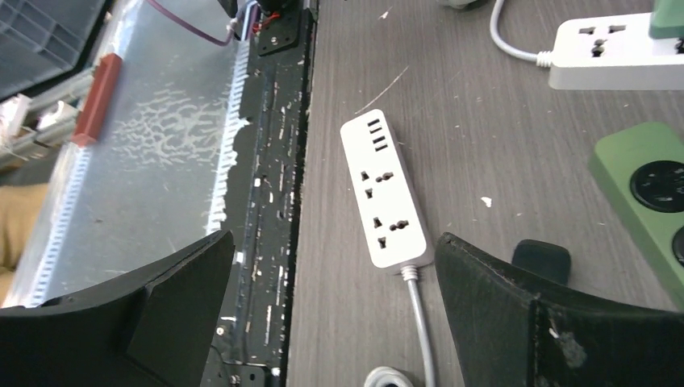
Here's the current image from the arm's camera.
Operator: Is the white power strip at pixel 609,58 on the left or right of the gripper as seen in the photo?
Robot: The lateral correction needed for the white power strip at pixel 609,58 is to the right.
Operator: what depth is the white power strip at pixel 609,58 at
Robot: The camera is separated from the white power strip at pixel 609,58 by 11 in.
Operator: Along the gripper's pointing direction, how far is the fingertip plane from the green plug at pixel 665,28?
Robot: In the pointing direction, the distance still to close between the jaws and the green plug at pixel 665,28 is 7 in.
Operator: How far is the green plug at pixel 665,28 laterally from where the fingertips are?
Robot: The arm's lateral step to align the jaws with the green plug at pixel 665,28 is 9 in to the right.
